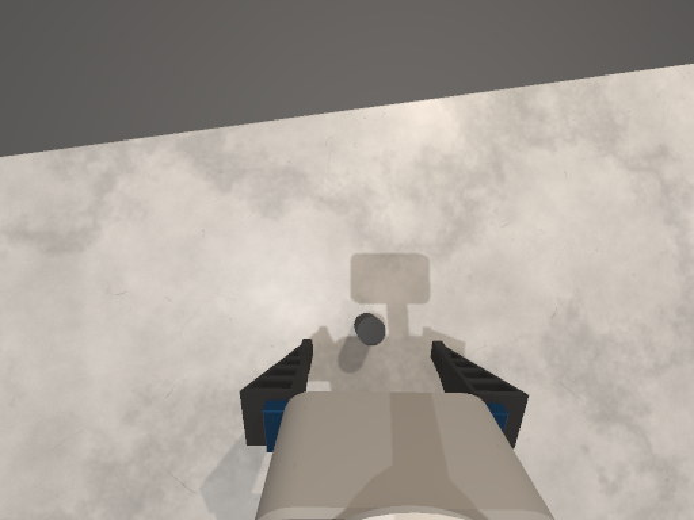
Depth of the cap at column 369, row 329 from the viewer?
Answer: 17.9 cm
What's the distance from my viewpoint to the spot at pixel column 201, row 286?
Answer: 19.9 cm
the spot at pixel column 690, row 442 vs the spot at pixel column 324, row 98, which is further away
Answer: The spot at pixel column 324, row 98
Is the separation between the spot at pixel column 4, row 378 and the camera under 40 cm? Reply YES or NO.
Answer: YES
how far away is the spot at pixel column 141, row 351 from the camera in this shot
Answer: 19.3 cm
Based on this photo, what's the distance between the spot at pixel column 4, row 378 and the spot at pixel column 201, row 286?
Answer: 14.5 cm
